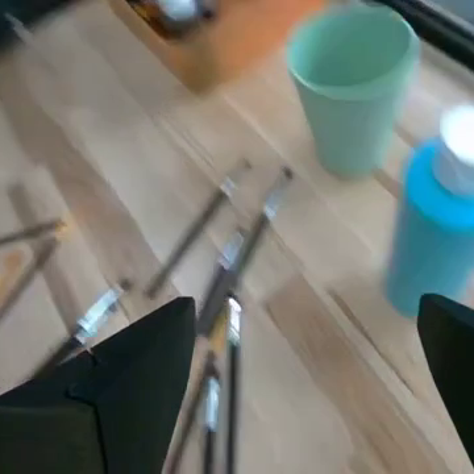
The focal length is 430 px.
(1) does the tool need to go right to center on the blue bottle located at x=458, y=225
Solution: Yes
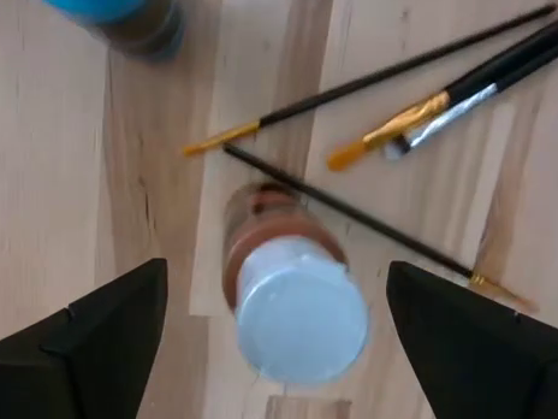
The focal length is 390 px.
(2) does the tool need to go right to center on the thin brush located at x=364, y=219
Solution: Yes
